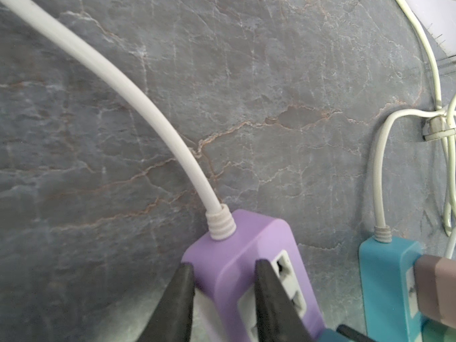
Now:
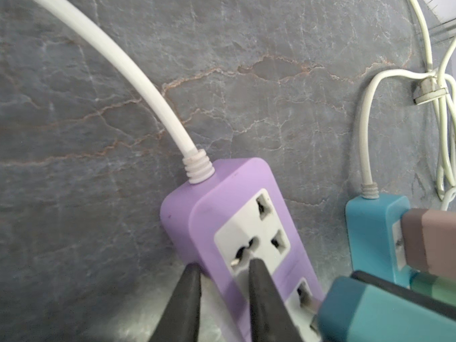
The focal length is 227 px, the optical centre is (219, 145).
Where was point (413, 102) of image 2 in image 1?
[423, 139]
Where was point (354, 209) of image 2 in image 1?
[368, 251]
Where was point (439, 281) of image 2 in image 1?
[451, 331]
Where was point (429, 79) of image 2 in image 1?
[439, 118]
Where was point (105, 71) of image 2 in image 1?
[150, 132]
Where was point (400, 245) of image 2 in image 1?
[413, 293]
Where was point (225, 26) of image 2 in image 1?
[255, 80]
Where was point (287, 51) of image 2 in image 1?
[309, 99]
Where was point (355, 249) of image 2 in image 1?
[367, 292]
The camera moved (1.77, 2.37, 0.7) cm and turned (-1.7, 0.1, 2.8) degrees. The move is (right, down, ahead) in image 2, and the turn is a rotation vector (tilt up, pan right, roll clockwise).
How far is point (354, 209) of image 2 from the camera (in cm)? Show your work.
In image 1: (368, 251)
Lens distortion: small, but non-square pixels can throw off triangulation
Estimated depth ≈ 19.0 cm
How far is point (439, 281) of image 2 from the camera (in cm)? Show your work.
In image 1: (451, 331)
Lens distortion: small, but non-square pixels can throw off triangulation
Estimated depth ≈ 17.3 cm
